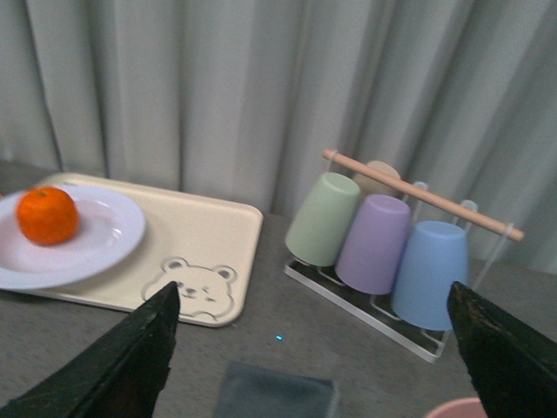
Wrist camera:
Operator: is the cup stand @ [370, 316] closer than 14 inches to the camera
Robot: no
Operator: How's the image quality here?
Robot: Slightly soft, evenly lit
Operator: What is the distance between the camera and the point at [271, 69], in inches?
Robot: Roughly 20.5 inches from the viewpoint.
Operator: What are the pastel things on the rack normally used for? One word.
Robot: Drinking
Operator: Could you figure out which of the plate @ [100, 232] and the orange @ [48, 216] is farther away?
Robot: The plate sits farther back.
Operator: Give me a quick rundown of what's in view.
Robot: A dark grey tabletop in front of a pale grey curtain, with an orange on a pale plate that overlaps a cream tray with a bear drawing. To the right, pastel cups hang upside down on a rack with a wooden bar. A dark square item and part of a pink object are near the bottom, between and beside the black gripper fingers.
